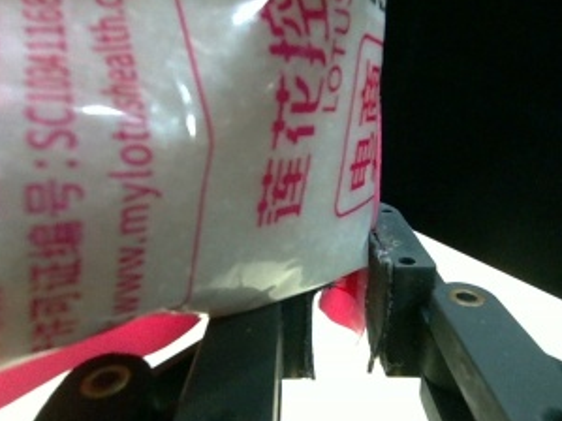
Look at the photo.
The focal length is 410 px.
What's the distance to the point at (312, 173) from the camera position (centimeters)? 6.3
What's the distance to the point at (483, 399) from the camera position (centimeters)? 5.2
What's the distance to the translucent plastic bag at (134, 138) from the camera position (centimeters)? 4.7
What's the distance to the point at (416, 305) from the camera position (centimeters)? 7.5
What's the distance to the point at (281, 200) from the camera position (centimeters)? 6.2
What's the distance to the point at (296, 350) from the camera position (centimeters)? 8.0
